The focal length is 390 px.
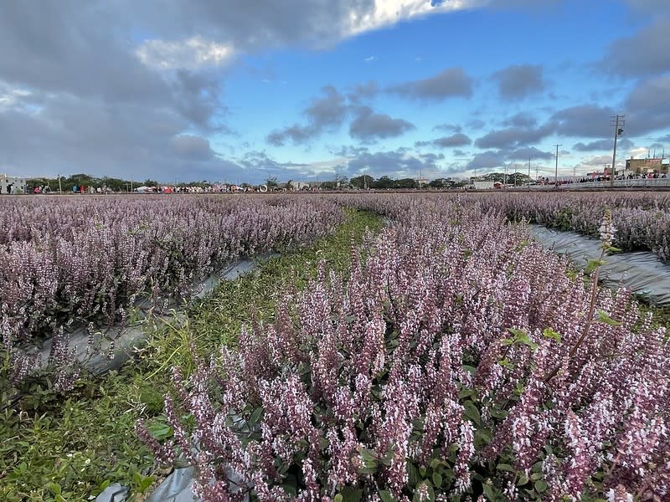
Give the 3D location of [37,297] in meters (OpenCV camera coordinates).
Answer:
(-2.60, 0.41, 3.40)

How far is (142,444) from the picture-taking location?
264 centimetres

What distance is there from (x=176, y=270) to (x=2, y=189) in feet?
200

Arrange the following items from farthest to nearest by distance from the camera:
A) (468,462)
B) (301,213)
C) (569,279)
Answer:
(301,213) → (569,279) → (468,462)

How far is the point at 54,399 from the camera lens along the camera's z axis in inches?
125

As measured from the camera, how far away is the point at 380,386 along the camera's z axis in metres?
1.77

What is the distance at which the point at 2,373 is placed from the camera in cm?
297

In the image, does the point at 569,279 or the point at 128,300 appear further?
the point at 128,300

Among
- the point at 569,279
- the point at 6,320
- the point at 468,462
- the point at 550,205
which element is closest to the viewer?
the point at 468,462

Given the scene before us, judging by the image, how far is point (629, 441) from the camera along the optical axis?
1.17 meters

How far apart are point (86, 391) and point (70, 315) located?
0.83 m

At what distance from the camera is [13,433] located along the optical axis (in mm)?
2785

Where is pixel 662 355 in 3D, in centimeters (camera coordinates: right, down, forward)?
(147, 47, 175)

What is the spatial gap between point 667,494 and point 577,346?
2.38 feet

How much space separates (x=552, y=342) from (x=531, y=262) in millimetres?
1310

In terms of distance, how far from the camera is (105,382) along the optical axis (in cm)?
351

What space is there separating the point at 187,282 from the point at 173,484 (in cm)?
329

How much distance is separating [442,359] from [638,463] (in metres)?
0.65

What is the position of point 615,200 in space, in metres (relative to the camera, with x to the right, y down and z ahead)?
(10.37, -1.87, 14.40)

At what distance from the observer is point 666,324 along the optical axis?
5.10 m

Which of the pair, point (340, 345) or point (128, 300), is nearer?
point (340, 345)

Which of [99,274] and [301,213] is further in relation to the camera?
[301,213]

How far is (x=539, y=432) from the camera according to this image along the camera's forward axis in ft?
4.53
